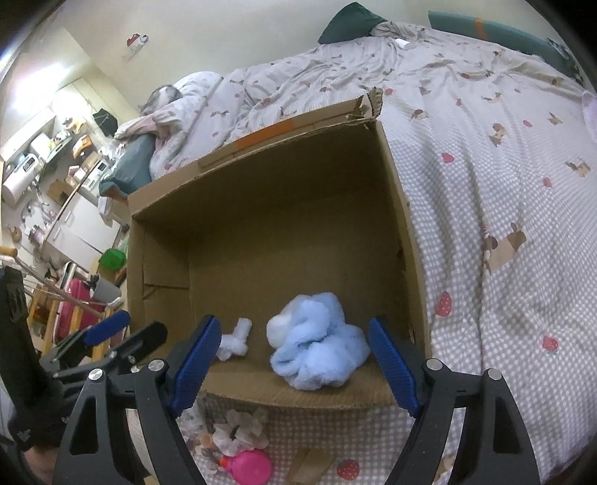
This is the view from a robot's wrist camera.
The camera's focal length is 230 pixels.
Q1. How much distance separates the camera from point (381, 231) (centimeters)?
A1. 21.9 centimeters

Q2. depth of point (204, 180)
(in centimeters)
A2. 18.6 centimeters

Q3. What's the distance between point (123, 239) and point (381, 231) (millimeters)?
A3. 2722 millimeters

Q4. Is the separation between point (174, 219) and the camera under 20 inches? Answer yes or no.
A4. Yes

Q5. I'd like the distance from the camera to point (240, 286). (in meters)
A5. 0.270 meters

